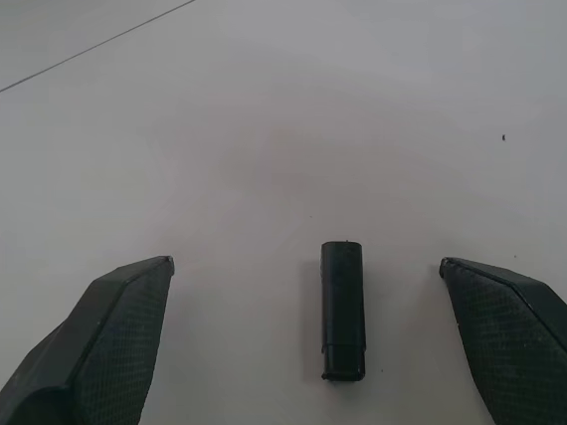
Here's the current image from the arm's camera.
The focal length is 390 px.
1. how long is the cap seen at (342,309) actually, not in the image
3.4 cm.
